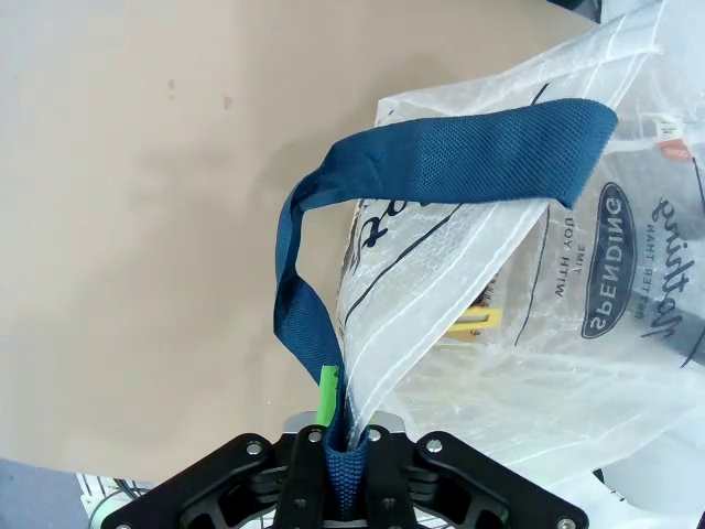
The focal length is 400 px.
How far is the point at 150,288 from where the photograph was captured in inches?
13.23

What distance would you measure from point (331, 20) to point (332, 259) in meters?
0.240

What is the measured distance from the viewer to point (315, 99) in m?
0.352

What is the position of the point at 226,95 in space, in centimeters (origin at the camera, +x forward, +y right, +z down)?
(32.9, -10.7, -16.2)

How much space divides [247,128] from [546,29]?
1.328 feet

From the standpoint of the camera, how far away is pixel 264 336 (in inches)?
14.69

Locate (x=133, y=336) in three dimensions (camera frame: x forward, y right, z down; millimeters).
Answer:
(337, -197, 60)

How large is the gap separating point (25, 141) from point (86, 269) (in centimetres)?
14.2

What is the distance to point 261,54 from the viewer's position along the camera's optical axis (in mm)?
331

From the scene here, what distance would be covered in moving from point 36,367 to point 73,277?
0.107 m

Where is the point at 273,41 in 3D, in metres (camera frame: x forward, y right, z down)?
(0.331, -0.066, -0.219)

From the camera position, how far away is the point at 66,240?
1.002ft

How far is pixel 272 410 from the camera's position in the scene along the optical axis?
1.265 ft

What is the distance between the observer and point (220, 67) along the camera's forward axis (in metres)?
0.323

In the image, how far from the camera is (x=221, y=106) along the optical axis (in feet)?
1.082

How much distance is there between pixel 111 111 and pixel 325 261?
24.9cm

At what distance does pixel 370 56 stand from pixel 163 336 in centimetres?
33.7

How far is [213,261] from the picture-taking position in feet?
1.147
